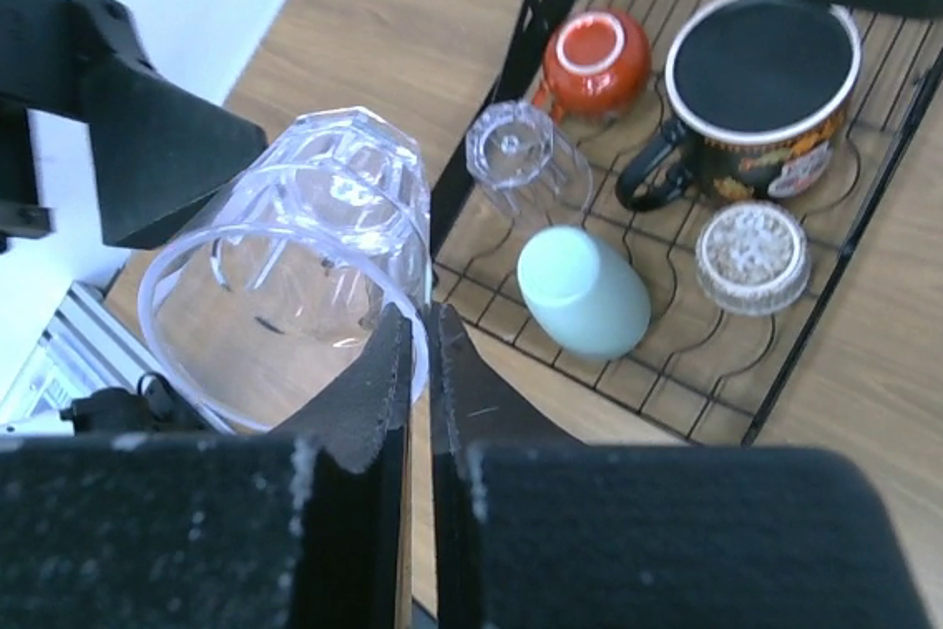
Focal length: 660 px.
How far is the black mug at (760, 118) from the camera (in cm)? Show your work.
Real size ≈ 11.2 cm
Edge pixels: (664, 80), (831, 147)
Size in pixels = sqrt((831 - 664)^2 + (147 - 80)^2) = 180 px
Distance = focal length * real size / size in pixels = 660 * 11.2 / 180 = 41.1 cm
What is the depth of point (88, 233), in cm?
76.1
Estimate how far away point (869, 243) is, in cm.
46.2
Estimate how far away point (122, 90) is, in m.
0.242
